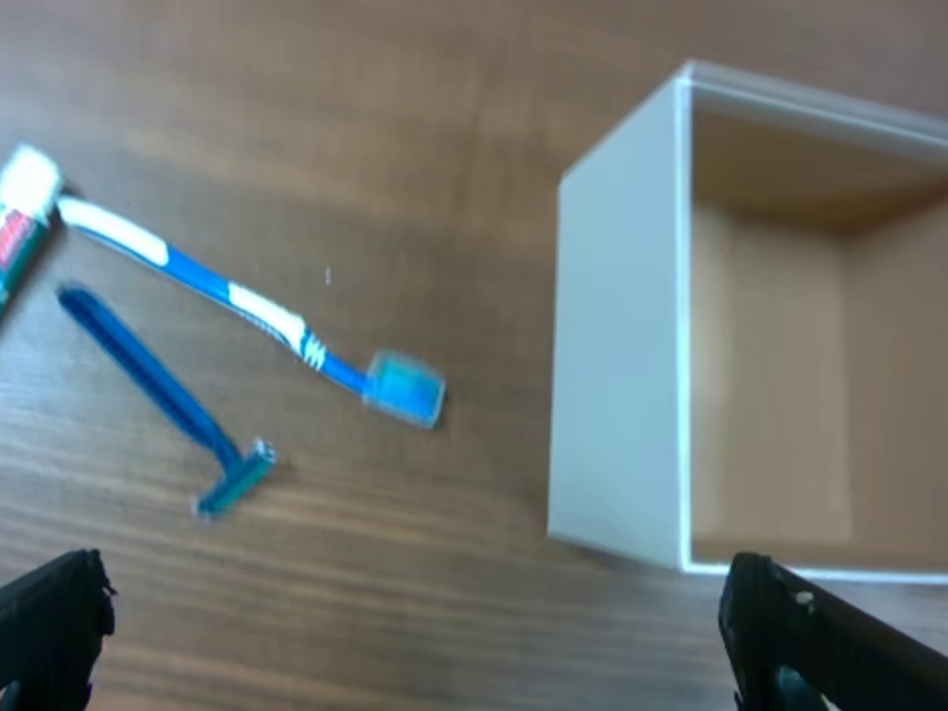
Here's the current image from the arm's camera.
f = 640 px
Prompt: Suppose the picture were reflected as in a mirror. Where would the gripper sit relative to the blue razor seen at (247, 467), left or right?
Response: left

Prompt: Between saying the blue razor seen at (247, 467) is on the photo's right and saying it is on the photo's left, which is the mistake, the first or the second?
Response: the first

